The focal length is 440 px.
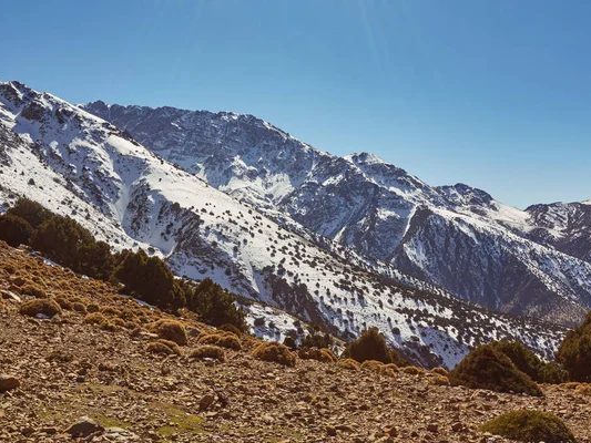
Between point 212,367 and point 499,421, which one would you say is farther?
point 212,367

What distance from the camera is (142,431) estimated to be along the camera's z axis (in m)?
9.53

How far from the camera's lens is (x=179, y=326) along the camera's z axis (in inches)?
926

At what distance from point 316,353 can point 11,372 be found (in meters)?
17.8

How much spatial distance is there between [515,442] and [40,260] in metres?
41.4

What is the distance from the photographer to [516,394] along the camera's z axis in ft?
65.2

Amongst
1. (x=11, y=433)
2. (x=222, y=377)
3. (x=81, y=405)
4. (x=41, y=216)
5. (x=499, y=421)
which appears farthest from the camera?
(x=41, y=216)

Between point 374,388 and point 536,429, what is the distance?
7081 mm

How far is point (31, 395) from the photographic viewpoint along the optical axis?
1061 cm

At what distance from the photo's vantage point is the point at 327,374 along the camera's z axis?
803 inches

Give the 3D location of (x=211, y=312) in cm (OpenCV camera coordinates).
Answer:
(-896, 976, 4672)

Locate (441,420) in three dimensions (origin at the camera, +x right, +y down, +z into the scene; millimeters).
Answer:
(4699, 6384, 13807)

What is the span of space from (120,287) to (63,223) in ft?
62.7

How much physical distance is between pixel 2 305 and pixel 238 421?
48.7 ft

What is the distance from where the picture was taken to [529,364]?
29660 mm

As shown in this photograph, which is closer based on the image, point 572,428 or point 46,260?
point 572,428

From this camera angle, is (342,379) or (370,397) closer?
(370,397)

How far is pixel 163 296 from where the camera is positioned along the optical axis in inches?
1768

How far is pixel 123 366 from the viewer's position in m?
14.9

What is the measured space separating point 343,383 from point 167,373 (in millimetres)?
7378

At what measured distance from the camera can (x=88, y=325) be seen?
2140 cm

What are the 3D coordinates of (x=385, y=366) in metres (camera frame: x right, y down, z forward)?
(5.39, 8.67, 25.90)

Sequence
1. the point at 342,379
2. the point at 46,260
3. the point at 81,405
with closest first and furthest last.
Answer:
the point at 81,405 < the point at 342,379 < the point at 46,260
